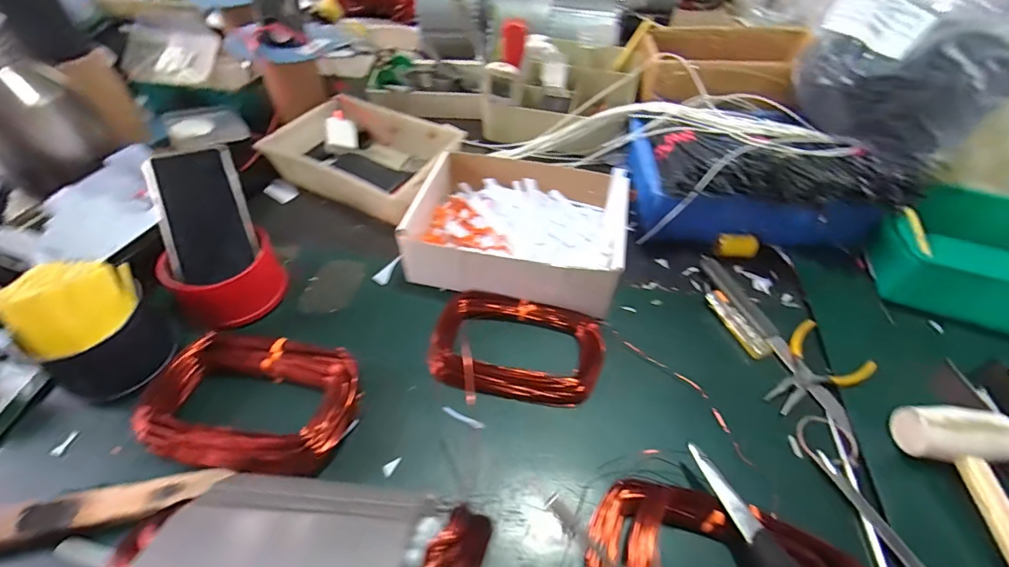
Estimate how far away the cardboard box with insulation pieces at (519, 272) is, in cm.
53.6
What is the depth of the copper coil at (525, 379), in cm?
45.8
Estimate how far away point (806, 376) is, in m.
0.438
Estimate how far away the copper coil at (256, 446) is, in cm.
39.8
